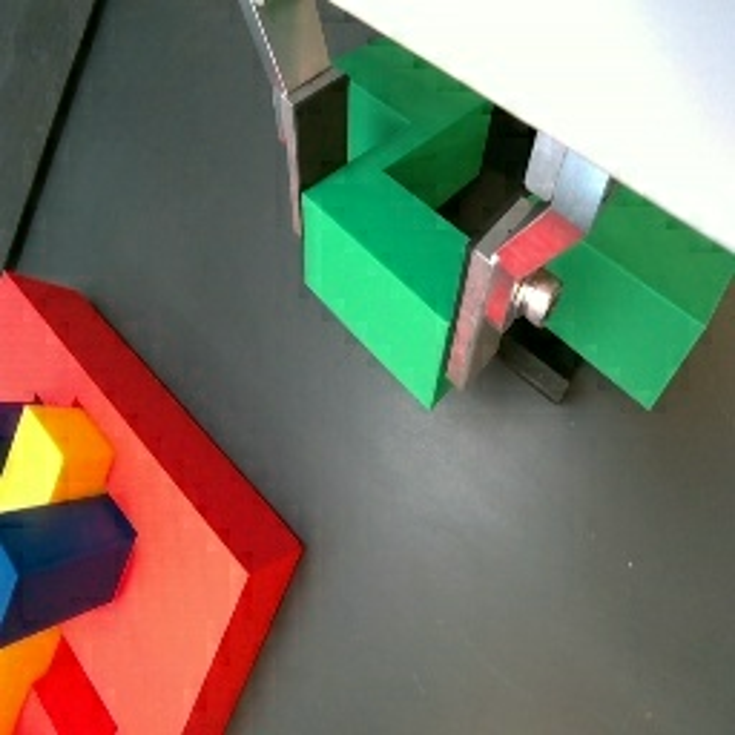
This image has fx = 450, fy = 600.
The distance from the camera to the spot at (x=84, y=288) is 33.5cm.
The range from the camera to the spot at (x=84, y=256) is 33.8cm.
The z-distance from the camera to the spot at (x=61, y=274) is 34.7cm.
